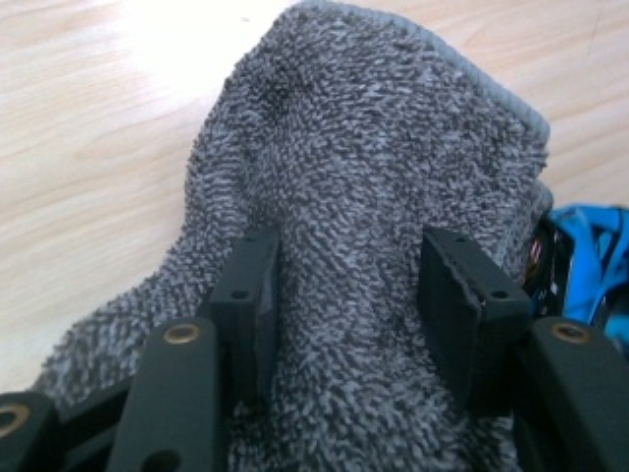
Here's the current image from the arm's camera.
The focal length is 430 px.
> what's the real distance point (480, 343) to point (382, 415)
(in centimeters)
about 2.3cm
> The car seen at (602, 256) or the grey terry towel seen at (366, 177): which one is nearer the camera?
the grey terry towel
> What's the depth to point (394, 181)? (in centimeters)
about 9.5cm
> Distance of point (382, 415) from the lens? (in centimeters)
about 7.7cm
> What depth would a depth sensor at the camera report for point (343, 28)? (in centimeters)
about 9.8cm
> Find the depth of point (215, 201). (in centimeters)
about 9.9cm
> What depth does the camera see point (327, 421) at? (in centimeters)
about 7.7cm
